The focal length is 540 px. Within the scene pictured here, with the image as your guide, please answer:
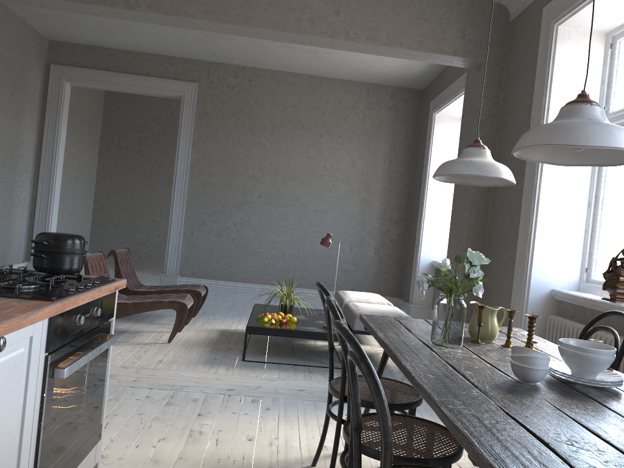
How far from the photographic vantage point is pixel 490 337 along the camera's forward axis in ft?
7.92

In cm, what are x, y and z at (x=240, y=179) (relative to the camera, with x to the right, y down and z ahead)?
(-132, -76, 753)

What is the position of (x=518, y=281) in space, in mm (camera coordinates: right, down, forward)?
(1351, 348, 3973)

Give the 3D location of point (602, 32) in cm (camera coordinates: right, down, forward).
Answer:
(191, -144, 385)

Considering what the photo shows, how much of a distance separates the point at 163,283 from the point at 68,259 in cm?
563

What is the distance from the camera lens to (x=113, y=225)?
9651 mm

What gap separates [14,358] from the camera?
56.2 inches

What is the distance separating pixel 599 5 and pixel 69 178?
7716 mm

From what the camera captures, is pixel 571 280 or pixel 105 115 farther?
pixel 105 115

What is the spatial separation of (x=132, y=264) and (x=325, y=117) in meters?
3.33

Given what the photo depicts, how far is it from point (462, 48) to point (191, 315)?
3.72 m

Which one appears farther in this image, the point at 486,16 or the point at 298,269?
the point at 298,269

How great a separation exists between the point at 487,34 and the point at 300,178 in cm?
356

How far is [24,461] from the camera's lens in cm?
155

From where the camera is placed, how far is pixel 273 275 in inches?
299

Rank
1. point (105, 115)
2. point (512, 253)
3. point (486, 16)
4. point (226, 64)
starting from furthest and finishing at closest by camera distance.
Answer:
point (105, 115) → point (226, 64) → point (486, 16) → point (512, 253)

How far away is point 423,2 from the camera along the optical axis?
4659 mm

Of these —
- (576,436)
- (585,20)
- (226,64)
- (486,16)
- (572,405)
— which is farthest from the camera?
(226,64)

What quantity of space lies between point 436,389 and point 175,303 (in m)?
3.66

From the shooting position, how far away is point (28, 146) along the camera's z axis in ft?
23.0

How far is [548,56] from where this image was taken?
3.88m

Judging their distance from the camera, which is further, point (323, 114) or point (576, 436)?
point (323, 114)

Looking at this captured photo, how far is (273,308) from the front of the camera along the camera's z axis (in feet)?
18.3
